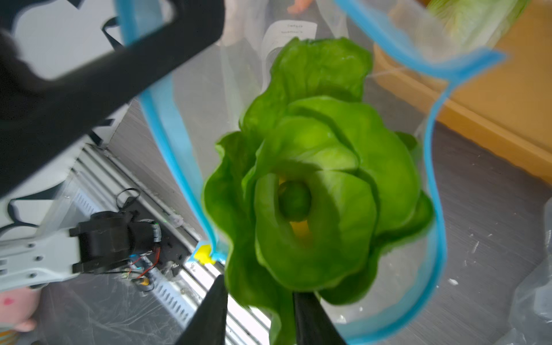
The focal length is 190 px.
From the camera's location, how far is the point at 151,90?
0.208 feet

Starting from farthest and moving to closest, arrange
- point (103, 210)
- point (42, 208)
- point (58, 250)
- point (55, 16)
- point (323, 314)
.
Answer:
point (42, 208), point (103, 210), point (55, 16), point (58, 250), point (323, 314)

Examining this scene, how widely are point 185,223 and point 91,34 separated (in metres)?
0.437

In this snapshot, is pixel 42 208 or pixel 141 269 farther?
pixel 42 208

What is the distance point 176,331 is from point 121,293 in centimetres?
15.3

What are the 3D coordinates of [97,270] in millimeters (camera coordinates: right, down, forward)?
(-262, 140, 300)

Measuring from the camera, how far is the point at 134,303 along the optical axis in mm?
412

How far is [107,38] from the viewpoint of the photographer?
0.446 metres

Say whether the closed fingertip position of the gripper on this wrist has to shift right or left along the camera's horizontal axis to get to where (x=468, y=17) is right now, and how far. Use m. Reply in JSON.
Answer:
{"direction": "right", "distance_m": 0.246}

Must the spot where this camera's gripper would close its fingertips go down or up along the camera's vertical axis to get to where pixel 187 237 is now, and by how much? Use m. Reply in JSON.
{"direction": "down", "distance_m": 0.073}

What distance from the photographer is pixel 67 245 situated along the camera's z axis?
0.910 feet

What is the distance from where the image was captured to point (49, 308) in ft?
1.535

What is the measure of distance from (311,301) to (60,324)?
0.692 metres

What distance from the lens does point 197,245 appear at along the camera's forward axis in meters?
0.387

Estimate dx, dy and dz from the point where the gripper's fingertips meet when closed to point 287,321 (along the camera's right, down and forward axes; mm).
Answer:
(9, 9, -11)

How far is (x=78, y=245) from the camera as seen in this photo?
0.939 ft

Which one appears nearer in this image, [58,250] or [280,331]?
[280,331]

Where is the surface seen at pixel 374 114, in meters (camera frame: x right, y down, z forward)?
(0.049, -0.025, 0.087)

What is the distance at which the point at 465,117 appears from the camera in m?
0.247

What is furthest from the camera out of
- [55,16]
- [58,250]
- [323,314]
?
[55,16]

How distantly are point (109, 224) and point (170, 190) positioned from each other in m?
0.127

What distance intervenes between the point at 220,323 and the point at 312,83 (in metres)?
0.109

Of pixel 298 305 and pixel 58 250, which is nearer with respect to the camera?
pixel 298 305

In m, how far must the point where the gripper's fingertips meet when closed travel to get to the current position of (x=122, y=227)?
0.343

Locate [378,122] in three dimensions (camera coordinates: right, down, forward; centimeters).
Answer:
(5.1, -2.1, 8.7)

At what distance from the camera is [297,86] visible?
0.102 metres
